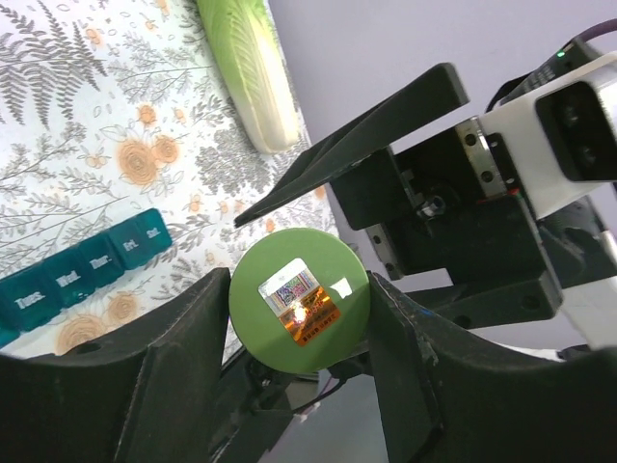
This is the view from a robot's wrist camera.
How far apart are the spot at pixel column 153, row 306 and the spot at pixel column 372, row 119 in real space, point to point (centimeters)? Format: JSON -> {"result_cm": 28.1}
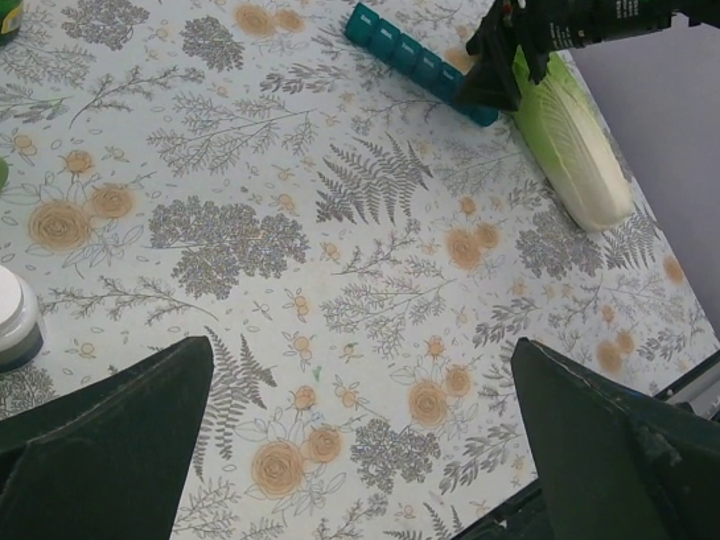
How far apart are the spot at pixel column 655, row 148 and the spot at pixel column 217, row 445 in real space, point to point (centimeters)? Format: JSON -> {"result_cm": 71.9}
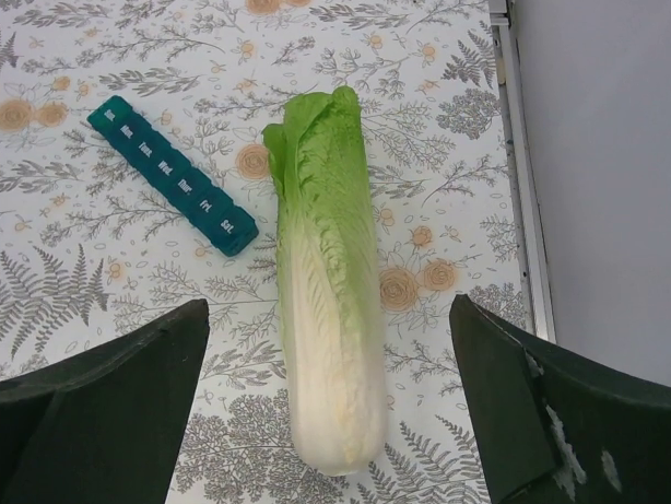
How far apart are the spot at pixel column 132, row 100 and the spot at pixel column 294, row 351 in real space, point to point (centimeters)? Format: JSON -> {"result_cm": 32.2}
